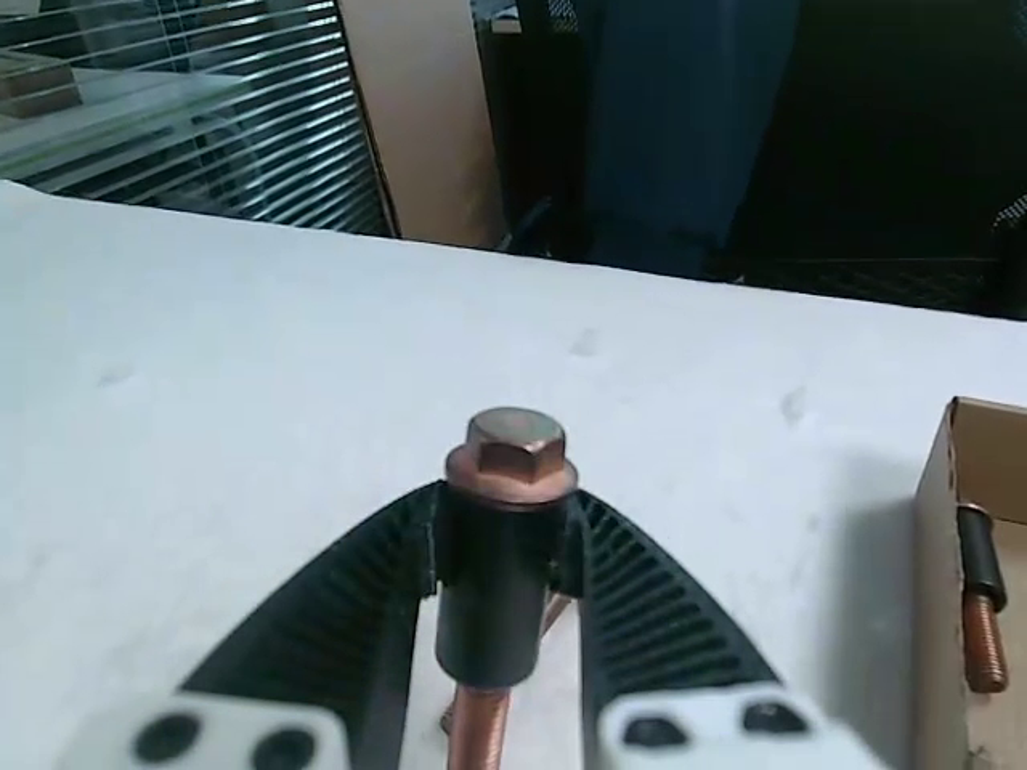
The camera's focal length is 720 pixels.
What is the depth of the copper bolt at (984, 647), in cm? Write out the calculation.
Real span ~ 3.4 cm
Endpoints: (982, 595), (987, 692)
Span in the image = sqrt((987 - 982)**2 + (692 - 595)**2) = 97 px
Depth = focal length * real span / span in the image = 720 * 3.4 / 97 = 25.2 cm
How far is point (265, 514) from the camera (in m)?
0.321
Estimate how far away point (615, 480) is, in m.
0.326
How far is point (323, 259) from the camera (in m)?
0.545
